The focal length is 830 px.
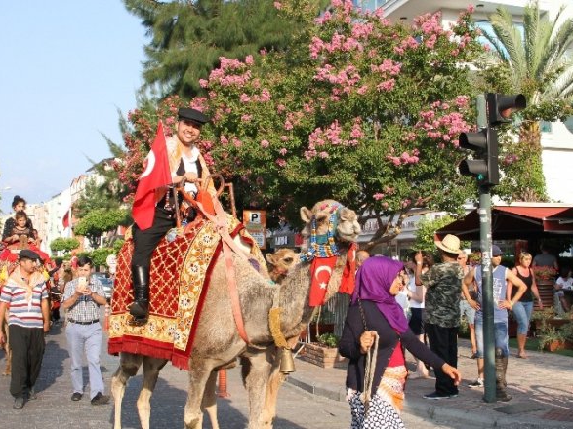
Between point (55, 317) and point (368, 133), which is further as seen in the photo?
point (55, 317)

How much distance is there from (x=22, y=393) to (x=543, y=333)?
10.1 meters

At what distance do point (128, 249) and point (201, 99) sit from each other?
16792 millimetres

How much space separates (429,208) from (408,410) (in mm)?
9912

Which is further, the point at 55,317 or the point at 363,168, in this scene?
the point at 55,317

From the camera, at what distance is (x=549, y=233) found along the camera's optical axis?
76.0 ft

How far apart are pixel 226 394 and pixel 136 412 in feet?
5.22

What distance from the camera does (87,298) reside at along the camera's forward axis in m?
10.8

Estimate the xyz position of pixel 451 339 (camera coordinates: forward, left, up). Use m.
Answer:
(11.30, -2.25, -1.71)

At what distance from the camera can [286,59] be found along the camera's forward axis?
24547 mm

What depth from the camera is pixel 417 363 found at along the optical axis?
45.1ft

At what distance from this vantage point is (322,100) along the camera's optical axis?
19219mm

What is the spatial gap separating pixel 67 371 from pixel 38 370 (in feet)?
10.9

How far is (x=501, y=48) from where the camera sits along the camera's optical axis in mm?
30723

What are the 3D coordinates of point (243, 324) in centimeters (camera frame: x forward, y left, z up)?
(671, 35, -89)

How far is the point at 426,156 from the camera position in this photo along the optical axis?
62.1ft

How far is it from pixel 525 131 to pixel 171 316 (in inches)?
970

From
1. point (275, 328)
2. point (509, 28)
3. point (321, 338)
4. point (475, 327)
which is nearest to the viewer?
point (275, 328)

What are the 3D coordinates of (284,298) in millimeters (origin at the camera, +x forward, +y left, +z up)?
(6434, 15, -657)

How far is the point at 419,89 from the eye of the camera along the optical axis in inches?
766

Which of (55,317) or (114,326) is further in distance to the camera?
(55,317)

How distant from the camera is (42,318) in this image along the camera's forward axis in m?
11.0

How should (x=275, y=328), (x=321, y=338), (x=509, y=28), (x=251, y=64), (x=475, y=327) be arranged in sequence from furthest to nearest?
(x=509, y=28) → (x=251, y=64) → (x=321, y=338) → (x=475, y=327) → (x=275, y=328)
